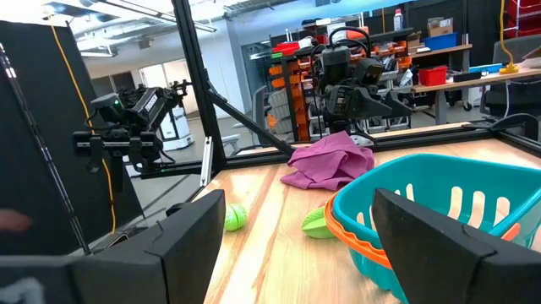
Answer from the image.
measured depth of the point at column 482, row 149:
24.2 in
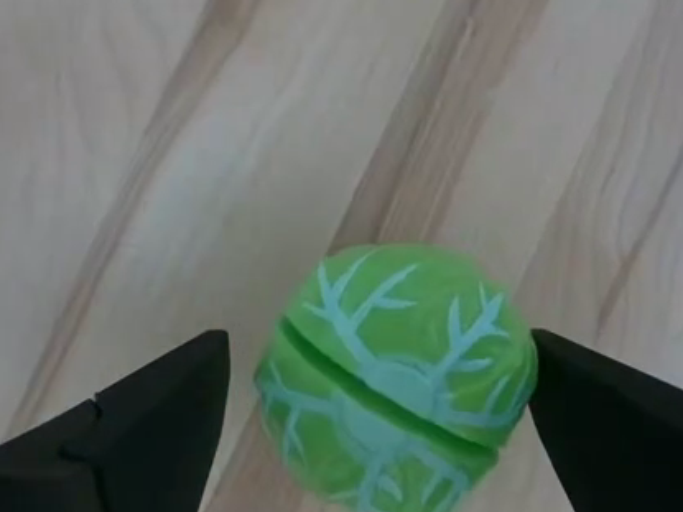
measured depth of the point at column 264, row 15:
4.6 in
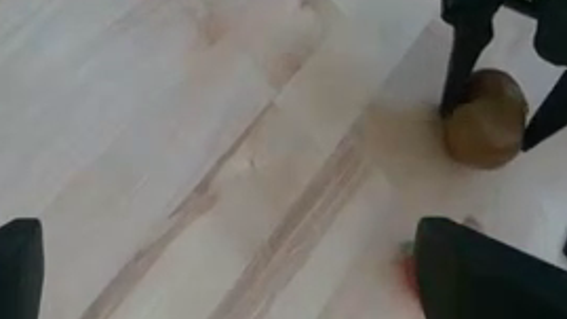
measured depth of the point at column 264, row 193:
14.9 in
